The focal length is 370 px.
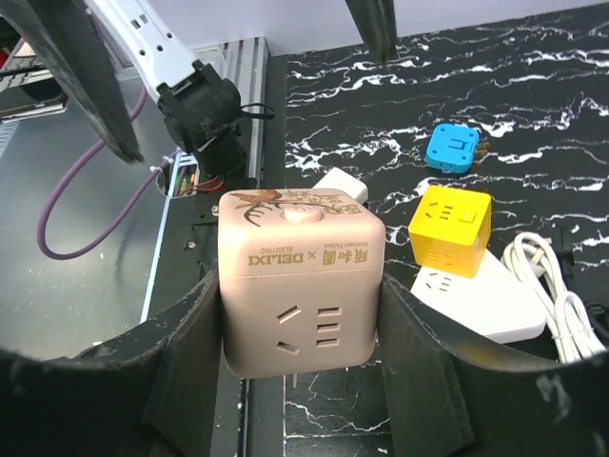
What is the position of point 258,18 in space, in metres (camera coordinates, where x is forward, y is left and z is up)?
(0.669, 0.090, 0.387)

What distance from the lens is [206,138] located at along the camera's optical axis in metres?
0.423

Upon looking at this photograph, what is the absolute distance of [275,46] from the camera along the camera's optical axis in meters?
0.709

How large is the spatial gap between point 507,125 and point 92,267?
581 millimetres

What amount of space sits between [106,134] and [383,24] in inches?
3.68

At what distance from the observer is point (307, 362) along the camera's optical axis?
0.133 m

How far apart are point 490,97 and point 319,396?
0.458 metres

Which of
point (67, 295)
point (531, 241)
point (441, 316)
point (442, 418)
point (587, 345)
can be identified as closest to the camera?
point (442, 418)

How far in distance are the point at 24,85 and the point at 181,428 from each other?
89.2 centimetres

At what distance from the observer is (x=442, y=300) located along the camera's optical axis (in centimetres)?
35.3

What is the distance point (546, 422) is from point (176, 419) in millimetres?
70

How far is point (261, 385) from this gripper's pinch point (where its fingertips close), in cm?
27.5

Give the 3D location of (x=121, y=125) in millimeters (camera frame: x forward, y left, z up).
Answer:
(121, 61, 35)

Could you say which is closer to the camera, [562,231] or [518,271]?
[518,271]

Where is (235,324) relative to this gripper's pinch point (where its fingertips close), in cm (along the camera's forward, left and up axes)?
(-2.7, 2.2, -1.1)

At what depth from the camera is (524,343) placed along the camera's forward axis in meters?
0.342

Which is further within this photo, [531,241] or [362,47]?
[362,47]

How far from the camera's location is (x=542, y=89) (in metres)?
0.513

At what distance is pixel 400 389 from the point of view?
10.2 cm

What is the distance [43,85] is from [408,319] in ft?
2.860

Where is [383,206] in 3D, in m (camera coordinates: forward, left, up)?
(0.460, -0.092, 0.033)

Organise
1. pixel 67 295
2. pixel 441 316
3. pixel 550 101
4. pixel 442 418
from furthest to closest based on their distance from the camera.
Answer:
1. pixel 550 101
2. pixel 67 295
3. pixel 441 316
4. pixel 442 418

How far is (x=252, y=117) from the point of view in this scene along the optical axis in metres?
0.557

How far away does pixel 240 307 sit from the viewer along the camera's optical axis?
12.0 cm

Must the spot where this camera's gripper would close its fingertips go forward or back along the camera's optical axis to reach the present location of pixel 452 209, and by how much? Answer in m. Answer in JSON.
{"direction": "forward", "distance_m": 0.189}

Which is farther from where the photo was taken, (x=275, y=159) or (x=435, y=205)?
(x=275, y=159)

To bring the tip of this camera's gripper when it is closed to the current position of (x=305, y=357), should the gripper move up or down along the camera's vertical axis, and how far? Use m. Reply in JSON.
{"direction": "down", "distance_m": 0.025}
